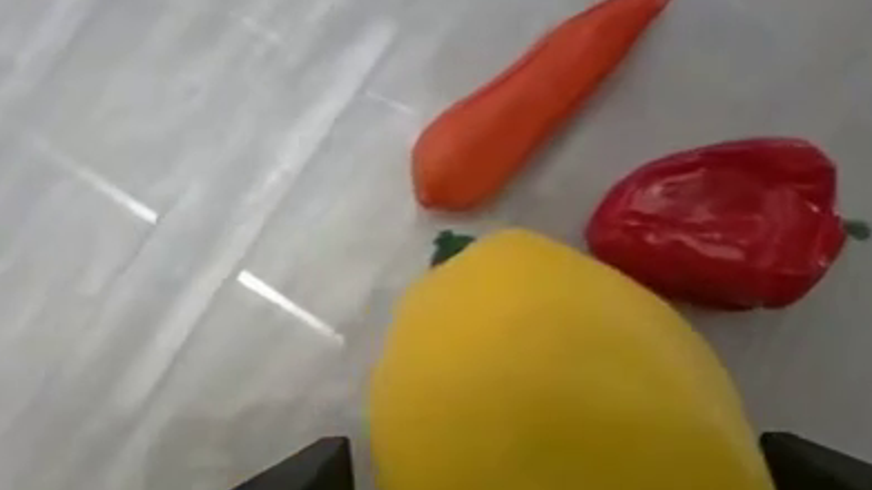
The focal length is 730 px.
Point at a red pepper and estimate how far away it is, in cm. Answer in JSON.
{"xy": [719, 221], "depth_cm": 10.5}
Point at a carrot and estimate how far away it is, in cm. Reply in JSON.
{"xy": [536, 92], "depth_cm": 11.4}
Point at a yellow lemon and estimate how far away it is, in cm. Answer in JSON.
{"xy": [578, 475], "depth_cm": 7.9}
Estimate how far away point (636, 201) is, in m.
0.109
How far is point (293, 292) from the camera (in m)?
0.121
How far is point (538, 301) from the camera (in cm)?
8.2
